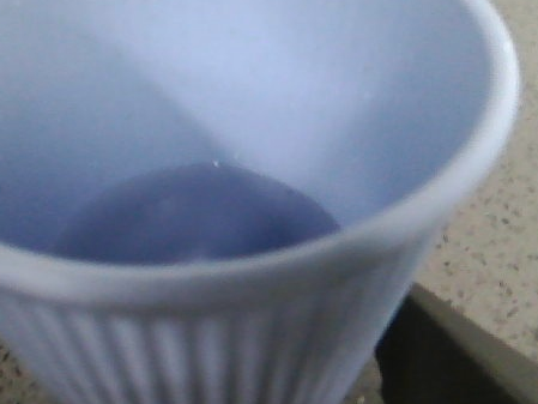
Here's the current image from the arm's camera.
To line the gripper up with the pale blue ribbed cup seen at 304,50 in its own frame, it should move 2.0 cm to the right and 5.2 cm up.
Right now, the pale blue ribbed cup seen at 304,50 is 5.8 cm from the gripper tips.
